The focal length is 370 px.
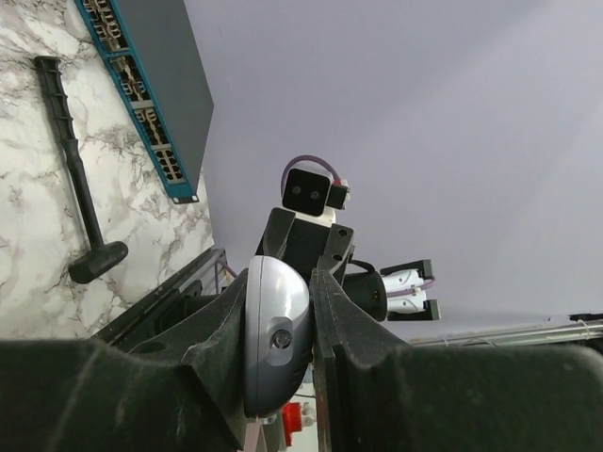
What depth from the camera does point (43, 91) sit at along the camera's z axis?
0.325 meters

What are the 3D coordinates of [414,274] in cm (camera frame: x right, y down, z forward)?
(16.2, 6.5, 54.2)

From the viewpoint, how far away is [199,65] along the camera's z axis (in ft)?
2.288

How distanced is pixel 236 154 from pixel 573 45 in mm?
761

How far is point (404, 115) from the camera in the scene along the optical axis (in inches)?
32.17

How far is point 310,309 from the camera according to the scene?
11.0 cm

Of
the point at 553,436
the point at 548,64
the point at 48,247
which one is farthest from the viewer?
the point at 548,64

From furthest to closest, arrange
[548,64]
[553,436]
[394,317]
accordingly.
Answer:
[548,64]
[394,317]
[553,436]

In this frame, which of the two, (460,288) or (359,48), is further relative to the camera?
(460,288)

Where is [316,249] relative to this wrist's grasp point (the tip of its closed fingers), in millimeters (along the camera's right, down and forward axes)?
(17, -3, 171)

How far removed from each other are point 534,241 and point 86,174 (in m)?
0.906

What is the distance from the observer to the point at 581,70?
78.5cm

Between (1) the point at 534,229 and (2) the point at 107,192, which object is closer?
(2) the point at 107,192

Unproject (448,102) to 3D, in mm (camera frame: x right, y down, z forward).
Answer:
(317, -283, 808)

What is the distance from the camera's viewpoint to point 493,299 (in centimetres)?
88.3

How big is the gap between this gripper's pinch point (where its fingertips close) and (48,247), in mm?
270

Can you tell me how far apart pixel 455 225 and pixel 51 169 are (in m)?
0.786

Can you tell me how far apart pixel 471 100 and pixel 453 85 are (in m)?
0.052

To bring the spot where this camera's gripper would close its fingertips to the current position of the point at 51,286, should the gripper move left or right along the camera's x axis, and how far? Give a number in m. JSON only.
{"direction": "left", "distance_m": 0.210}

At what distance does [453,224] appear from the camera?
85.6 cm

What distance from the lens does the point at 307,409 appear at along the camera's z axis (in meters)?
1.507

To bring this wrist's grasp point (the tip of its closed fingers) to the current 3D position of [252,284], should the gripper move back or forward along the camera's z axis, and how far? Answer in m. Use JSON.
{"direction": "back", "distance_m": 0.045}

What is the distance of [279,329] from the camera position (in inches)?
3.89

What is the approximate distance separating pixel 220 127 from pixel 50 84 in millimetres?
521

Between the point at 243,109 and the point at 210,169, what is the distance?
0.154 m

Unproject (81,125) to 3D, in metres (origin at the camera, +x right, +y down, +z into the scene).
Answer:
(-0.231, -0.109, 0.379)

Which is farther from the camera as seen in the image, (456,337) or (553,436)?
(456,337)
